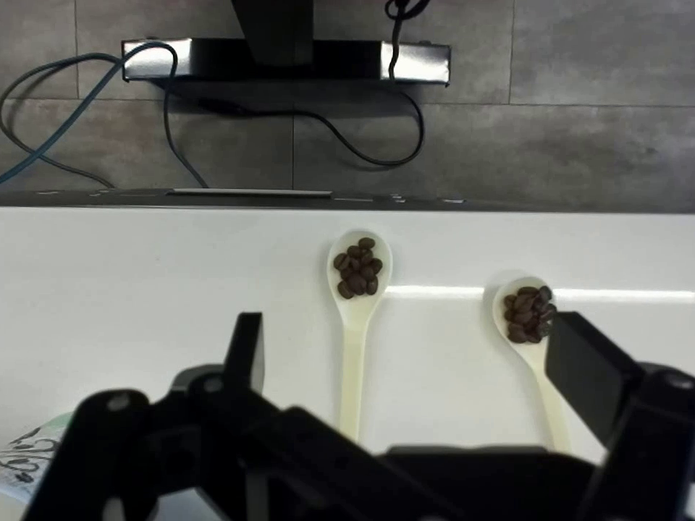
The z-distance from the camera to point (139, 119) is 1.113m.
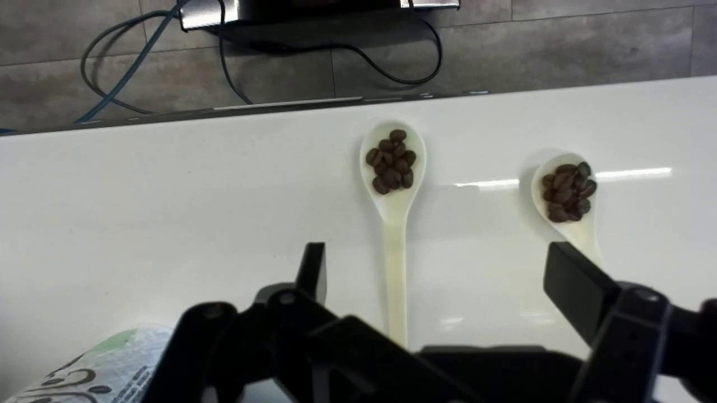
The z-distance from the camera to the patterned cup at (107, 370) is 0.193m.
